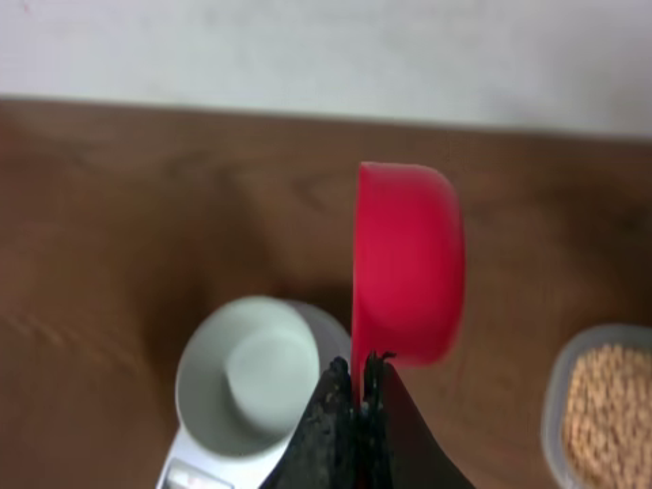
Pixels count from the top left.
**Question:** Depth to the spot at pixel (261, 53), please.
**Answer:** 494 millimetres.

**Question:** Estimate the camera's range to the spot at pixel (643, 454).
**Answer:** 263 millimetres.

**Question:** In this image, which is closer: the spot at pixel (302, 222) or the spot at pixel (641, 435)?
**Answer:** The spot at pixel (641, 435).

**Question:** If I'm looking through this camera, how far away is the spot at pixel (53, 317)?
**Answer:** 543 millimetres.

**Question:** Next, the distance between the spot at pixel (261, 53) and the spot at pixel (643, 454).
**Answer:** 494 millimetres.

**Question:** how far away is the spot at pixel (52, 44) from the camera in this shot
**Answer:** 623 millimetres.

**Question:** Give an estimate of the distance between the spot at pixel (52, 44) and the spot at pixel (302, 222).
**Answer:** 454 millimetres.

